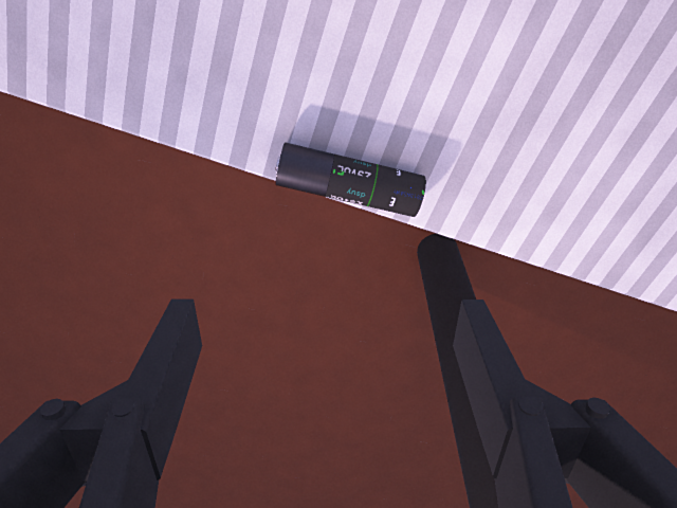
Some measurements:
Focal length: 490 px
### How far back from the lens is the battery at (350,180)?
Looks like 22.8 cm.

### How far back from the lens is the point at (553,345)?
Looks like 122.3 cm.

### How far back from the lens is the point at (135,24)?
Looks like 21.6 cm.

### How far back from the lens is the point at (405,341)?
Looks like 123.1 cm.

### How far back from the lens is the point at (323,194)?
Looks like 23.4 cm.

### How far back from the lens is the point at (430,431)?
Looks like 139.9 cm.

